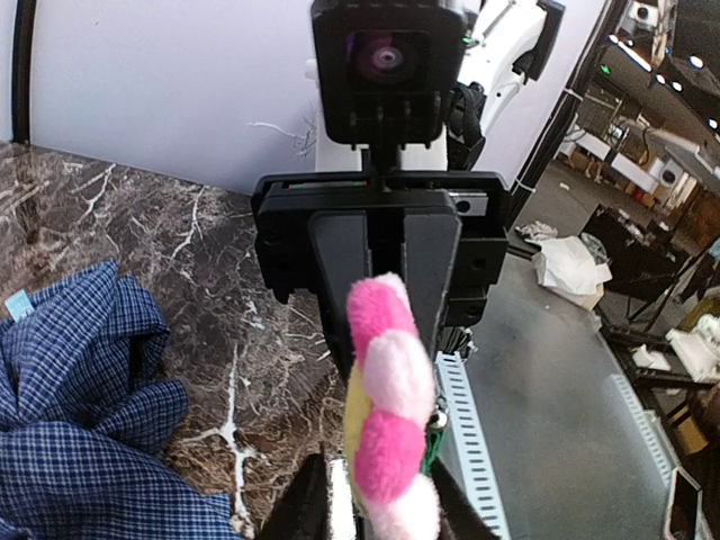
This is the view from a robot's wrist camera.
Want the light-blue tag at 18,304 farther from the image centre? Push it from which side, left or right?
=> Right.
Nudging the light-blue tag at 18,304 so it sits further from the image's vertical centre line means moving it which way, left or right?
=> Left.
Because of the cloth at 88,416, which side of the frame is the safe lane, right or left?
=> Right.
